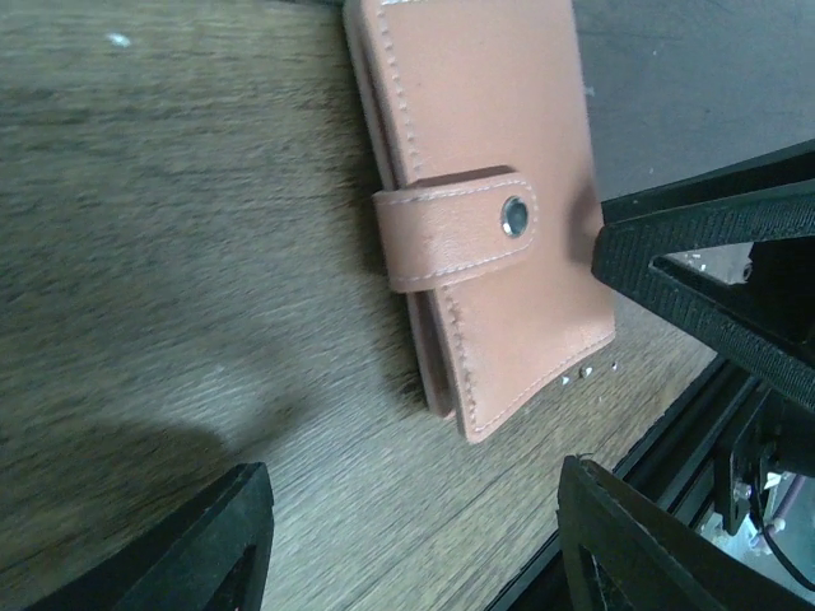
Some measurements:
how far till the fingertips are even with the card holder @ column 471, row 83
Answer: 0.053 meters
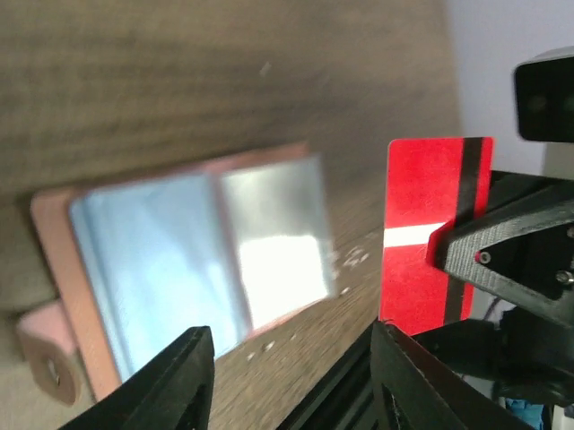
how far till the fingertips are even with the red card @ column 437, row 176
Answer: 0.062 meters
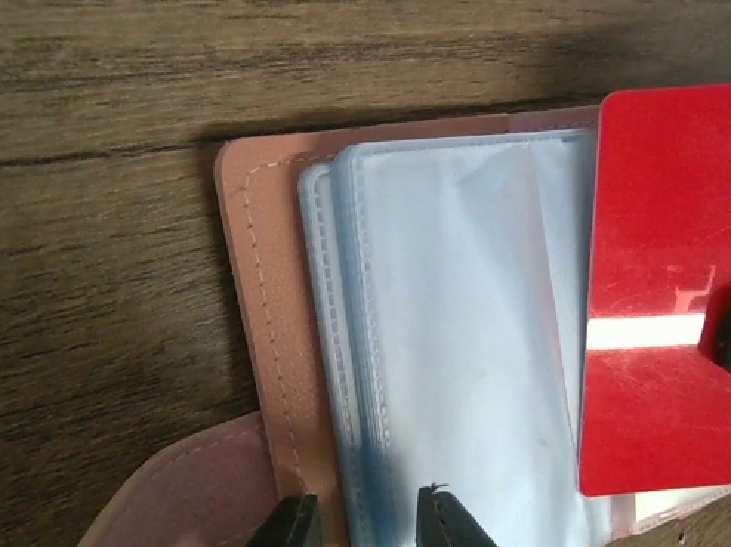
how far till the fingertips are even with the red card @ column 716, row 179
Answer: 0.036 meters
